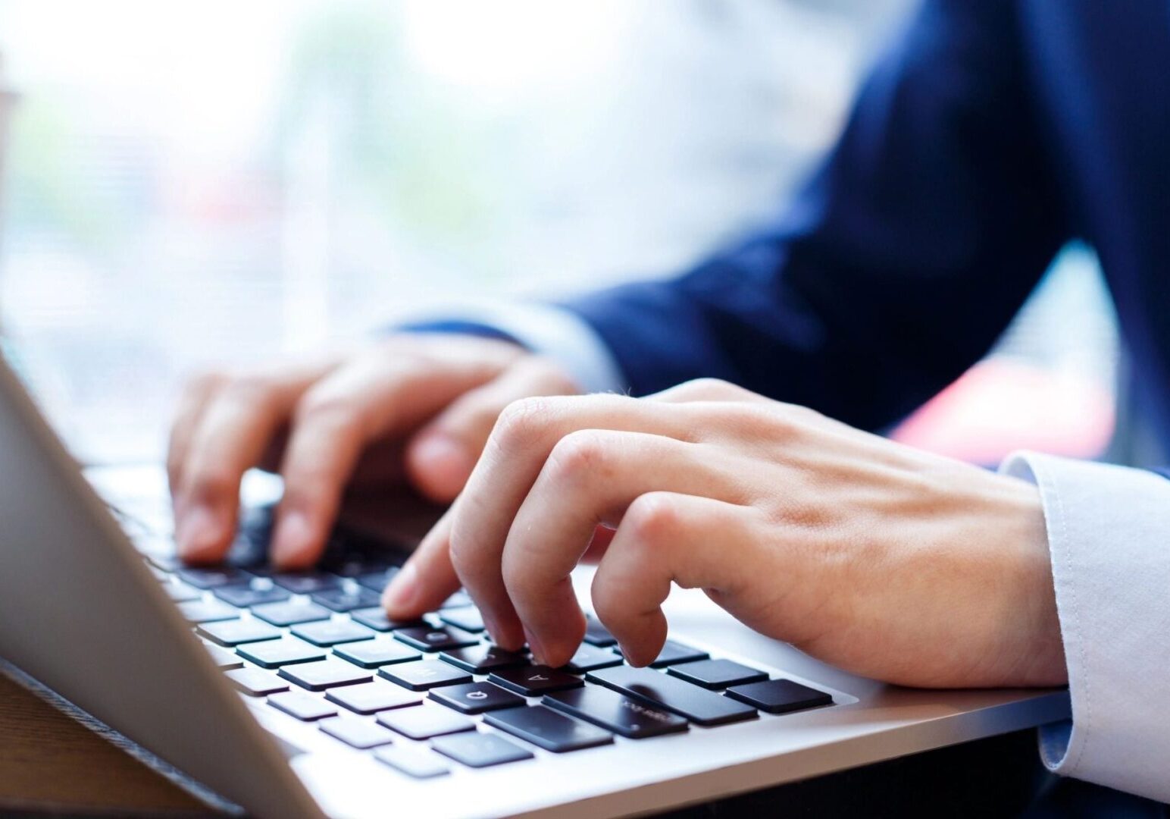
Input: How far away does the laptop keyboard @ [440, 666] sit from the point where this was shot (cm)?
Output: 44.6 cm
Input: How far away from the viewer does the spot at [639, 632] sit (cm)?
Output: 43.8 cm
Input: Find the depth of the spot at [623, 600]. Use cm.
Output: 43.1 cm
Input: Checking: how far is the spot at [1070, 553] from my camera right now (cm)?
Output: 45.5 cm
